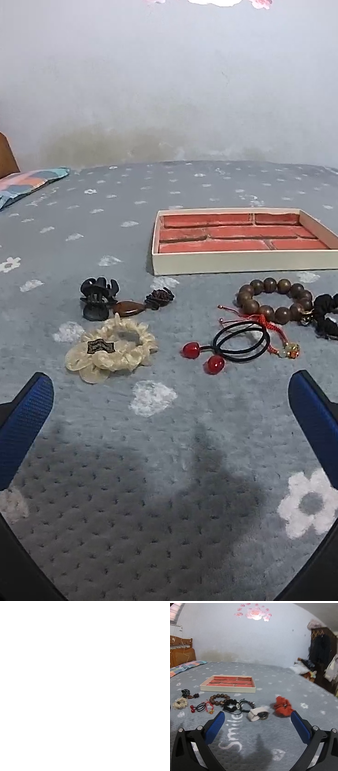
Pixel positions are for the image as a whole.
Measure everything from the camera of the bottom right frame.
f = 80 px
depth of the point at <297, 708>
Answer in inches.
12.6 inches
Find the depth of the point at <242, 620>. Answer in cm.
128.2 centimeters
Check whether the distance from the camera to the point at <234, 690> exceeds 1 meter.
no
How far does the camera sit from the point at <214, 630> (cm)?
128.9 centimeters
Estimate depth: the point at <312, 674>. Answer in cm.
142.3 centimeters
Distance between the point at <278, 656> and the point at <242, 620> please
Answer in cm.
118.8 centimeters
